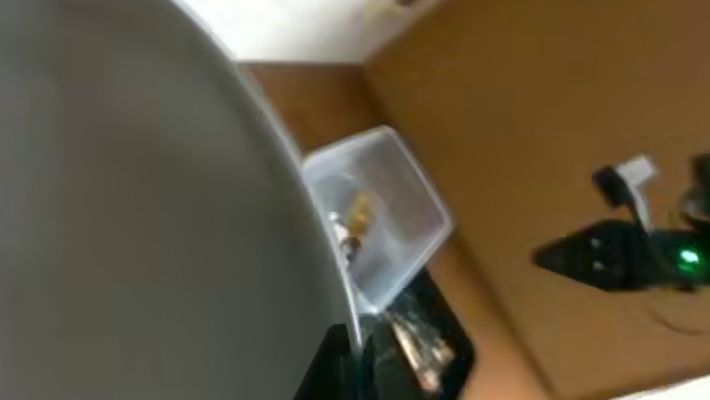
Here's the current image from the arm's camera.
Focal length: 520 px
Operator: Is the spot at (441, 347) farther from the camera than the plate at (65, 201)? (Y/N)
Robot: Y.
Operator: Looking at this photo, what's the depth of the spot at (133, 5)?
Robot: ~113 mm.
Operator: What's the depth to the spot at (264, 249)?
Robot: ~123 mm.
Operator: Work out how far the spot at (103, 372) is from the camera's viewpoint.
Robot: ~149 mm.
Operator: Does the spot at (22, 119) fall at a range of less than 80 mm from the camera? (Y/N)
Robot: N.
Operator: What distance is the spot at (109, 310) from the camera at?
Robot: ~147 mm.
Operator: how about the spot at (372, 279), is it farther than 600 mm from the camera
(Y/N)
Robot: Y.
